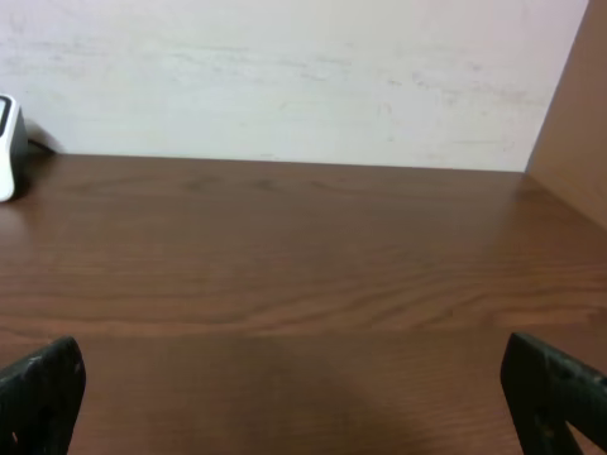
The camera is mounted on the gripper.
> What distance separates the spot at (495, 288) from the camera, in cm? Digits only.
40.7
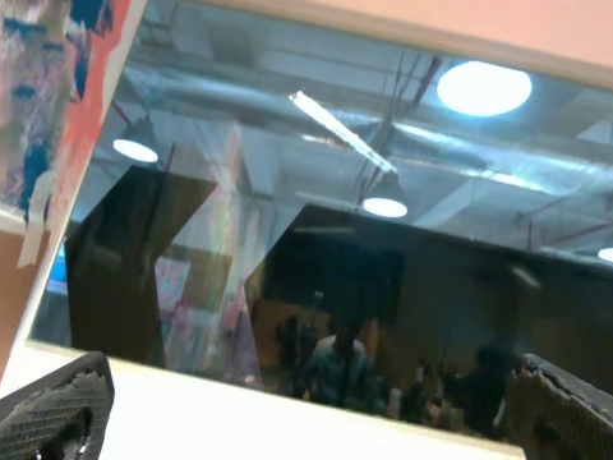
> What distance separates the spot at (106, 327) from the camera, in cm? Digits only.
89.0
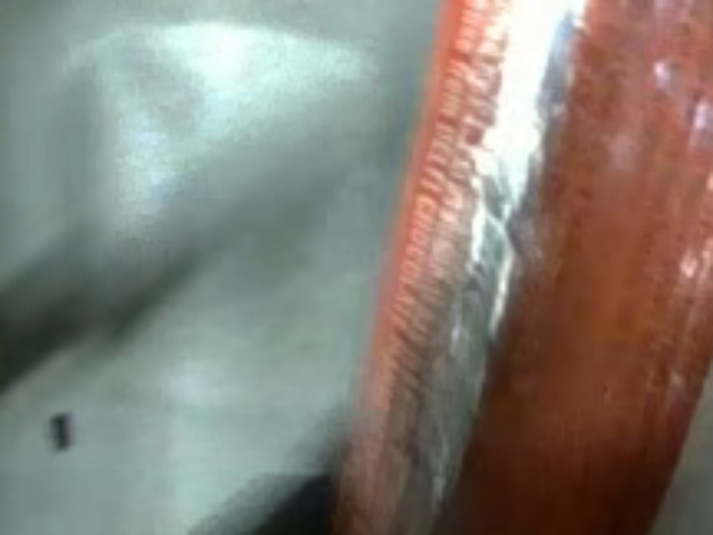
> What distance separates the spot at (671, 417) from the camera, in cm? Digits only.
6.7
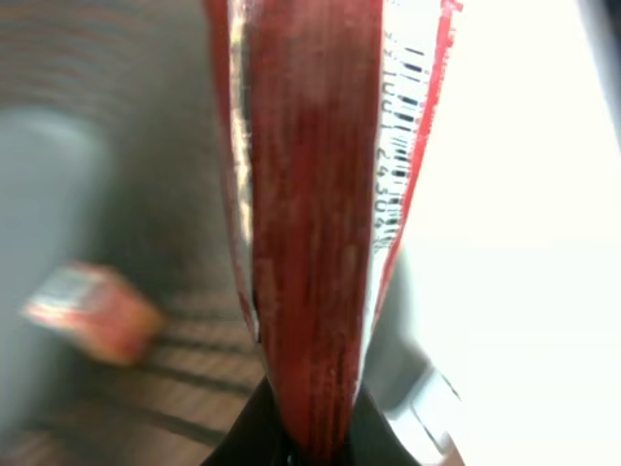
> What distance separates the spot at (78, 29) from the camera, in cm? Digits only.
29.4
